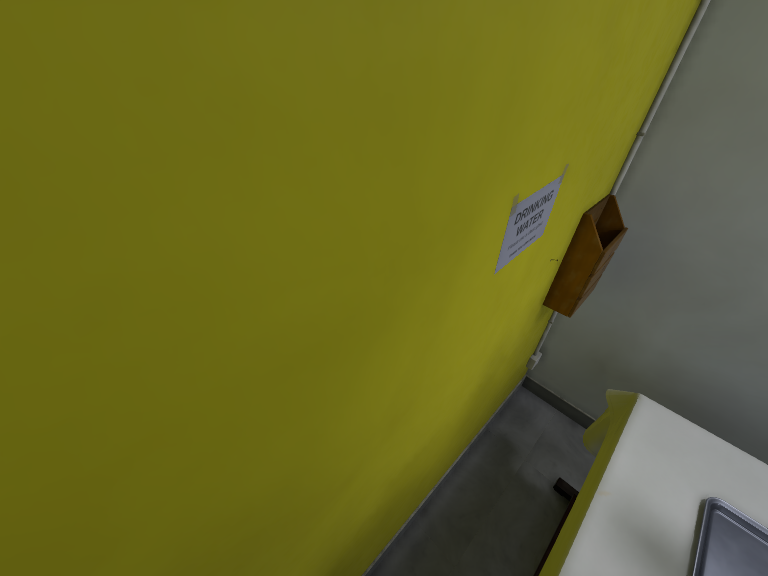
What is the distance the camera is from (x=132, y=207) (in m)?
0.17

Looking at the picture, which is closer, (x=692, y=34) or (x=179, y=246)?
(x=179, y=246)

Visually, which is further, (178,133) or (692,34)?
(692,34)

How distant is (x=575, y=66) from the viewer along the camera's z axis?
46.8 cm

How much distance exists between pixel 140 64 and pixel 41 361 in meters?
0.17

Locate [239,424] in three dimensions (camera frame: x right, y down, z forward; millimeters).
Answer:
(-147, 139, 315)

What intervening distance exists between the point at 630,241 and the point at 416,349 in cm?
113.3

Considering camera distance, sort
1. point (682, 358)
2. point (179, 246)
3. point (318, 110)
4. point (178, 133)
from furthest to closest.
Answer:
point (682, 358), point (318, 110), point (179, 246), point (178, 133)

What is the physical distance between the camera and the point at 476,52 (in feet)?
1.00

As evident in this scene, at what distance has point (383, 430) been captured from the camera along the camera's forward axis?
614 mm

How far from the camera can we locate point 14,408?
0.18 m

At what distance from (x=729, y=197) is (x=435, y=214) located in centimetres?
115.9

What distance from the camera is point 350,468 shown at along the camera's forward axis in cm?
58.4

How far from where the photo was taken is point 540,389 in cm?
182.3

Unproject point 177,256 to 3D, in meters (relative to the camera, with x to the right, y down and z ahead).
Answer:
(-0.134, -0.020, 0.201)

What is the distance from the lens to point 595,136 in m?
0.69

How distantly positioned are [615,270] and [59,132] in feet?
5.16

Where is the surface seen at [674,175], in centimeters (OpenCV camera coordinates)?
(95.6, -37.0, 101.6)

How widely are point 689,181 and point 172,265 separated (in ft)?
4.64

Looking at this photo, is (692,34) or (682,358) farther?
(682,358)

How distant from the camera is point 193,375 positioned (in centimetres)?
25.1

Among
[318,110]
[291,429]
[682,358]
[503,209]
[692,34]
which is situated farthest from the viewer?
[682,358]

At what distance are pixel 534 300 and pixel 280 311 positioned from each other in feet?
3.22
